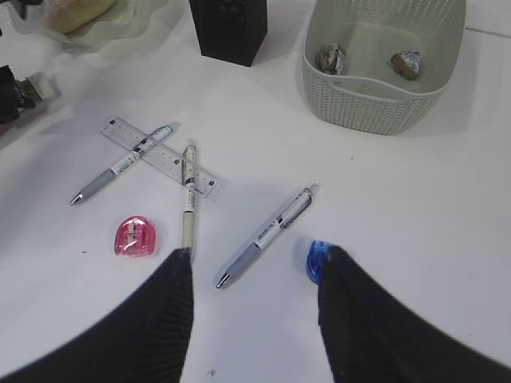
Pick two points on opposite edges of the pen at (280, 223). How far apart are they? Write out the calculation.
Physical size ~ 15.2 cm
Edges: (217, 288), (317, 186)
Size in pixels = sqrt((317 - 217)**2 + (288 - 186)**2) = 143 px
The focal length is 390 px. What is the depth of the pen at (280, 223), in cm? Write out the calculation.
Distance = focal length * physical size / size in pixels = 390 * 15.2 / 143 = 41.5 cm
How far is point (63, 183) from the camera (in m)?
0.448
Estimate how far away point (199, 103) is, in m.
0.495
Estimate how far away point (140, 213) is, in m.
0.427
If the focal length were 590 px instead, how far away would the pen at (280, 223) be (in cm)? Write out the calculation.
Distance = focal length * physical size / size in pixels = 590 * 15.2 / 143 = 62.7 cm
